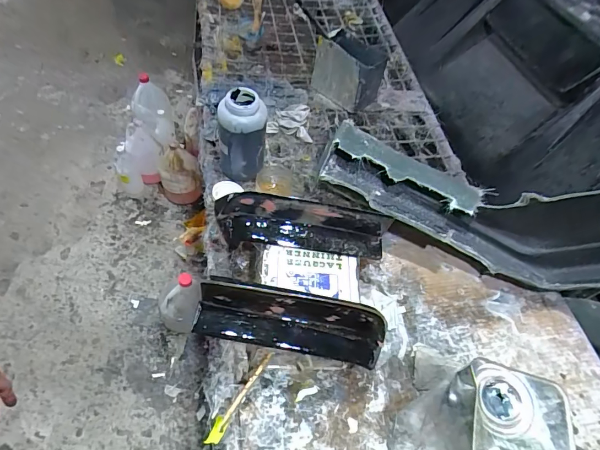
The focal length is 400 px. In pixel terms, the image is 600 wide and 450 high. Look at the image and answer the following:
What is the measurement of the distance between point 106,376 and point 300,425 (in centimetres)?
91.0

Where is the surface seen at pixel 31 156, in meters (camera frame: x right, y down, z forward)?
(-1.140, -0.290, 1.680)

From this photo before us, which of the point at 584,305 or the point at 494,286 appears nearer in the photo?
the point at 494,286

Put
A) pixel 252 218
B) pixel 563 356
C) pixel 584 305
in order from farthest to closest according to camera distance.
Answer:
pixel 584 305 → pixel 563 356 → pixel 252 218

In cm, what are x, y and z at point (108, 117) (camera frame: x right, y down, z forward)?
(-91.8, -51.4, 189.2)

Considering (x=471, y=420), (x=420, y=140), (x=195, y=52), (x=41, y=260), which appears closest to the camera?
(x=471, y=420)

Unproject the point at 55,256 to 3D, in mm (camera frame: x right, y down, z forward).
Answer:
(-880, 113, 1427)

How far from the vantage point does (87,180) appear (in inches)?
65.09

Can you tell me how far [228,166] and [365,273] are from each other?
13.71 inches

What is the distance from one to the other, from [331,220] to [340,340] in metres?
0.184

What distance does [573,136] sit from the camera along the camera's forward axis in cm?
134.4

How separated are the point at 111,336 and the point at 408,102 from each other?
1180 mm

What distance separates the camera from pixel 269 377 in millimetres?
611

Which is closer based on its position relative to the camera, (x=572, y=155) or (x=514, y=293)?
(x=514, y=293)

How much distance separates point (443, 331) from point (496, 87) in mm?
1250

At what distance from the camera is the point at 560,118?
1.392 m

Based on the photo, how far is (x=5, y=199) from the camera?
1.545 metres

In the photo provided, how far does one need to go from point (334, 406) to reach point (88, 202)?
1405mm

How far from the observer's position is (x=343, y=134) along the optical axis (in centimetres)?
78.6

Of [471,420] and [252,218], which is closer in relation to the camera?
[471,420]

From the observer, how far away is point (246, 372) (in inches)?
23.95

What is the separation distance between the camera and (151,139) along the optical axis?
5.094 ft

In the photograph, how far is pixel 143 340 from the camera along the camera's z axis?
1.311 metres
